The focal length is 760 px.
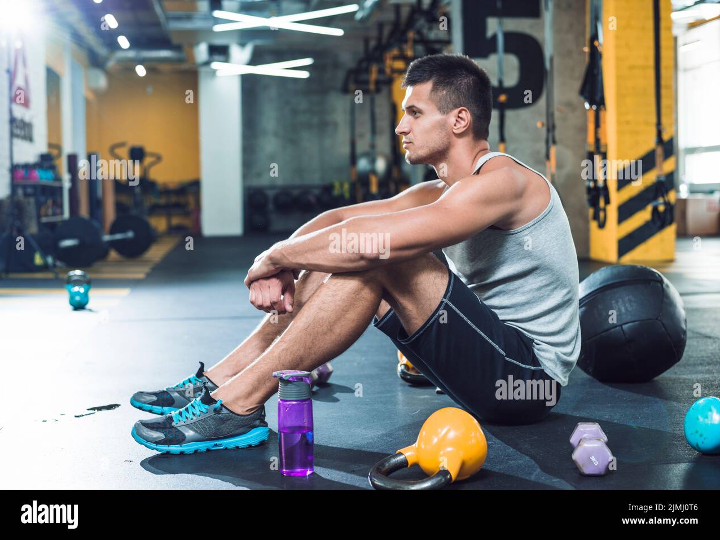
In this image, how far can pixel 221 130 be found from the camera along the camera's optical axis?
13108mm

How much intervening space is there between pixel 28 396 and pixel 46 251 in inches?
205

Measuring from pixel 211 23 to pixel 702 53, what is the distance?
26.9 ft

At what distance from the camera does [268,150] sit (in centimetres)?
1405

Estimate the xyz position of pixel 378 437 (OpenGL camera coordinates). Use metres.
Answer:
(0.05, -0.45, -2.03)

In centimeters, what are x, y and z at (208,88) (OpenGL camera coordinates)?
(-260, 312, -1301)

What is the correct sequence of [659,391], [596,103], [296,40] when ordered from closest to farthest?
[659,391] → [596,103] → [296,40]

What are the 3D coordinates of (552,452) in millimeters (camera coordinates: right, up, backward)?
(475, -449, -1869)

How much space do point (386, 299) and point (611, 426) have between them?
0.81 metres

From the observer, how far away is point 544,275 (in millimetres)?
1873

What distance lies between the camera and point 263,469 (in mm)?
1766

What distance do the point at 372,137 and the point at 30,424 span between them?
23.9 ft

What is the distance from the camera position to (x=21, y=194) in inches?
289

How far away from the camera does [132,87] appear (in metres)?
14.3

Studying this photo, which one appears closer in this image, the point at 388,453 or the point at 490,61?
the point at 388,453

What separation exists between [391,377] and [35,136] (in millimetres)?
7403

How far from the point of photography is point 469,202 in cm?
168

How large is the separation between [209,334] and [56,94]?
344 inches

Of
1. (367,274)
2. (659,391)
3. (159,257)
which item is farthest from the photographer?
(159,257)

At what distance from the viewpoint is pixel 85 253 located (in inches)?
280

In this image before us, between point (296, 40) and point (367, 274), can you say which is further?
point (296, 40)

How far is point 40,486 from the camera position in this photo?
1651 mm

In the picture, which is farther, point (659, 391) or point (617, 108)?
point (617, 108)
